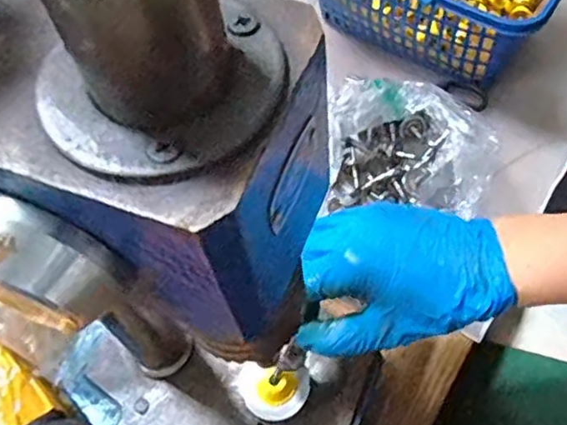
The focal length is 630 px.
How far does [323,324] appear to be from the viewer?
1.194 ft

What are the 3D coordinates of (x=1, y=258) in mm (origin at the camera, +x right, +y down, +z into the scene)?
(-62, 9, 153)

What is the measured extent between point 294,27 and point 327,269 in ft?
0.671

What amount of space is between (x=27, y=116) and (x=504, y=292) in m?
0.253

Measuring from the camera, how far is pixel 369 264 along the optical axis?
1.102 ft

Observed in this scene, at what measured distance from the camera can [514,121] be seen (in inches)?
22.28

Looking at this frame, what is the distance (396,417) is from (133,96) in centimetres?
38.6

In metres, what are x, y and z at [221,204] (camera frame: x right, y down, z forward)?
(-0.012, -0.002, 0.133)

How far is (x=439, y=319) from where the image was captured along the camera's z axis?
0.334 metres

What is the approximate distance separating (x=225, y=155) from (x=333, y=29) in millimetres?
510

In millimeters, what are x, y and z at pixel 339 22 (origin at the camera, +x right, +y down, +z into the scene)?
(56, -188, 606)

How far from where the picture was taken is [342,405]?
1.413 ft

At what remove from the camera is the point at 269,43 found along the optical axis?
5.85 inches

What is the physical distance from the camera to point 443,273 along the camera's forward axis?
0.332 meters

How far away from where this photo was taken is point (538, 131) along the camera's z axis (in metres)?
0.568

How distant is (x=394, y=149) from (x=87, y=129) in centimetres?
42.1

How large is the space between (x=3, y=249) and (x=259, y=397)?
28.0 centimetres

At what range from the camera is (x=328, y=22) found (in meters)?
0.611
